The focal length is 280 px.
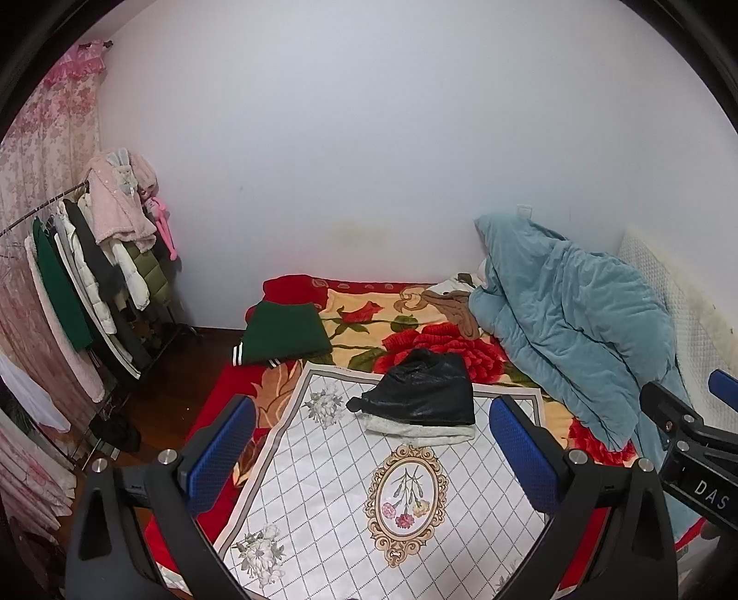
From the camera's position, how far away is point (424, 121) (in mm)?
1022

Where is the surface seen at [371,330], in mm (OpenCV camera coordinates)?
(-3, 80, 1172)

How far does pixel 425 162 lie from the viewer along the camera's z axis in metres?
1.133

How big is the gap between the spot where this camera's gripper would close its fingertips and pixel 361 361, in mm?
913

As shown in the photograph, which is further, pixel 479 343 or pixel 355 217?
pixel 355 217

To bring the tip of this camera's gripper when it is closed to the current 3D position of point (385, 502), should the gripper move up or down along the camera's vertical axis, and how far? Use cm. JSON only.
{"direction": "down", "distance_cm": 45.2}

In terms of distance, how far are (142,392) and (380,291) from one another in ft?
5.453

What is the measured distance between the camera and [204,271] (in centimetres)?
155.0

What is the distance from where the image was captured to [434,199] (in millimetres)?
1225

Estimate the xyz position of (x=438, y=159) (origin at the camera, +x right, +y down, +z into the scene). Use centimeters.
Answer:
(29.7, -68.0, 111.9)

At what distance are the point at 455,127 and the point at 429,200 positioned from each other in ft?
1.232

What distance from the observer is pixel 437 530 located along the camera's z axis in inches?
20.70

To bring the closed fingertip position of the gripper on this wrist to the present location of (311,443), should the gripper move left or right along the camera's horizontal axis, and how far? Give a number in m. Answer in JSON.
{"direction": "left", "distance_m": 0.178}

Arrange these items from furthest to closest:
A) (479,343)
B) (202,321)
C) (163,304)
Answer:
(202,321) > (163,304) > (479,343)

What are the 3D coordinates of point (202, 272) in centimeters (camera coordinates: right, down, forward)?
(-108.3, -25.0, 155.6)

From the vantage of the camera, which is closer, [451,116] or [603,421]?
[603,421]

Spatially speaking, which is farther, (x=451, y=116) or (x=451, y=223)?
(x=451, y=223)

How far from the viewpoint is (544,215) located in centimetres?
117.9

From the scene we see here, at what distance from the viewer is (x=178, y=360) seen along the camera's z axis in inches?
62.37

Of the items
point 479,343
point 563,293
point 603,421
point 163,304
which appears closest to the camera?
point 603,421

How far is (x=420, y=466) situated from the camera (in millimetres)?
680

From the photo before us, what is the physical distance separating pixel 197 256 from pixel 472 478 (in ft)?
5.878

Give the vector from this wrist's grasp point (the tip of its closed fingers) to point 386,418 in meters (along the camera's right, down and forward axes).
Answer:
(0.039, 0.267, 0.630)

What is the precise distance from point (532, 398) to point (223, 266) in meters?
1.698

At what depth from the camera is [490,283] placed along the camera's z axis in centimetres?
114.2

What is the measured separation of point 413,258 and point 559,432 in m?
1.037

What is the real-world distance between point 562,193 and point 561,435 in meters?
1.121
